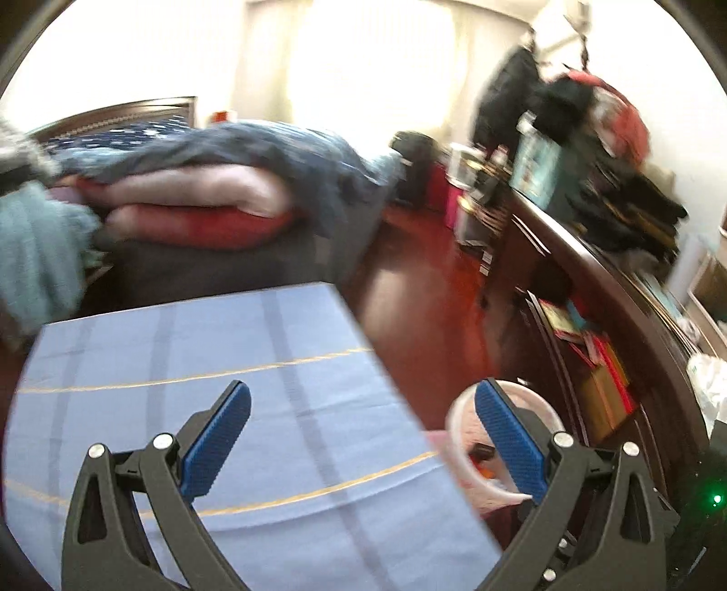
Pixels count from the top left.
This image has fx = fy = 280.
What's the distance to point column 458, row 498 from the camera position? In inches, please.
8.1

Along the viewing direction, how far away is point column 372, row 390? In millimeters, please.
303

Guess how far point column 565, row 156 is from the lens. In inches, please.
25.6

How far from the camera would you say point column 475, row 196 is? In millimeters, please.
1590

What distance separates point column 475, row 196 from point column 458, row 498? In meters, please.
1.741

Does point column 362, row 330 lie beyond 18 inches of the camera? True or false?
true

